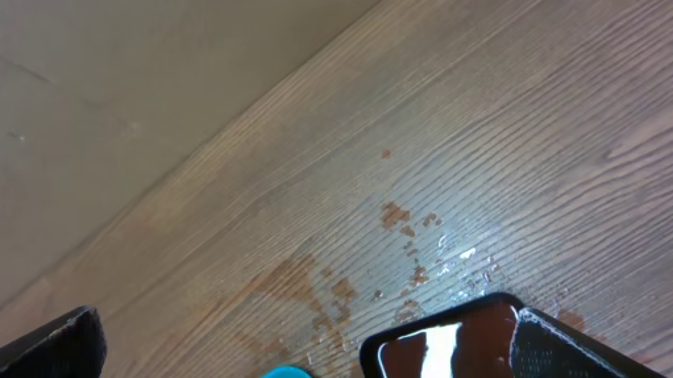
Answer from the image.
### Find the depth of the plain cardboard wall at (87,58). Give it in mm.
roughly 507 mm

### Find the depth of pixel (631,300). Give it in mm.
roughly 445 mm

### Find the depth of pixel (527,27). Give it in mm.
roughly 562 mm

### Find the depth of pixel (142,107). Give it in mm.
roughly 605 mm

### Find the depth of pixel (568,77). Give it in mm.
roughly 526 mm

### Find the depth of pixel (385,120). Give it in mm.
roughly 604 mm

### If I'm looking through this camera, how far away is pixel (547,3), in mm?
roughly 561 mm

### So how far is pixel (527,27) from the plain cardboard wall at (87,58), in mm?
roughly 563 mm

